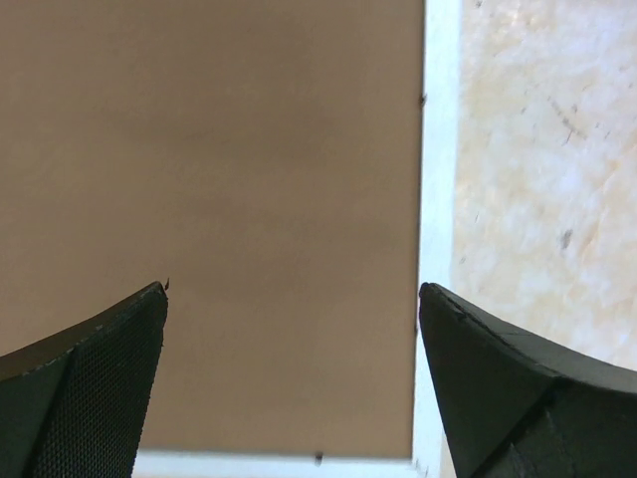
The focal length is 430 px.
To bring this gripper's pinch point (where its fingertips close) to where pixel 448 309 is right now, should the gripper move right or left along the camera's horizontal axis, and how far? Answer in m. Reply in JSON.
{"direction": "right", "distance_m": 0.046}

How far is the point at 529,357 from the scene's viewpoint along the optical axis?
0.093m

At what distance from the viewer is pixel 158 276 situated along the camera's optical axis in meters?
0.258

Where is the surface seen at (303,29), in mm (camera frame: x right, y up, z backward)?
(-8, 109, -223)

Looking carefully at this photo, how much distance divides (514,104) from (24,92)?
28.0cm

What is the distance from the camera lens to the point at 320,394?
0.885 ft

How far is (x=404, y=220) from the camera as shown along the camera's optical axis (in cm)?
24.3

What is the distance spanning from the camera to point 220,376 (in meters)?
0.270

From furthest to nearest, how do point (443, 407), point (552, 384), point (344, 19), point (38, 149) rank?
point (38, 149), point (344, 19), point (443, 407), point (552, 384)

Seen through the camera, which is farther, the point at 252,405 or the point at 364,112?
the point at 252,405

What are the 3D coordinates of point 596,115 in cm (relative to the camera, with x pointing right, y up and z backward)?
(15.4, 6.9, -24.6)

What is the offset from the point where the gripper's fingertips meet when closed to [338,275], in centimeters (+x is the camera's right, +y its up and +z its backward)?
(2.0, -0.2, -10.4)

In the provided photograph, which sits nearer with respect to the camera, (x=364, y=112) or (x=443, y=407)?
(x=443, y=407)

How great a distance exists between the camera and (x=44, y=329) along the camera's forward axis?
0.269 m

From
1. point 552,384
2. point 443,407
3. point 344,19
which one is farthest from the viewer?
point 344,19

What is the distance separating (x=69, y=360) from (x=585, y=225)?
0.902ft

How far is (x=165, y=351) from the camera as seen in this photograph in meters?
0.268

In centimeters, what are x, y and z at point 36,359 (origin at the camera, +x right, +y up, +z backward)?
(-5.5, -2.3, -8.0)

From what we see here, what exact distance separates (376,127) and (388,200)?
40 millimetres

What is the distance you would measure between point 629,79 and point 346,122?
0.512 ft

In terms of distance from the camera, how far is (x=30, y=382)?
6.9 centimetres

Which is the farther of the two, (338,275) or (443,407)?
(338,275)

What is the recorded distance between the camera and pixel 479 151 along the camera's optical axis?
0.253 meters

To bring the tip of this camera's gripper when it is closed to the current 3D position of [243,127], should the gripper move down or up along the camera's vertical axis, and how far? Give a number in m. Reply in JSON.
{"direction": "up", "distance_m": 0.081}

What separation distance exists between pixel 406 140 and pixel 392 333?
0.365ft

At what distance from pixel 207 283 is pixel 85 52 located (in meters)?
0.147

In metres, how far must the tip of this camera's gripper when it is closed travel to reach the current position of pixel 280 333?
0.120
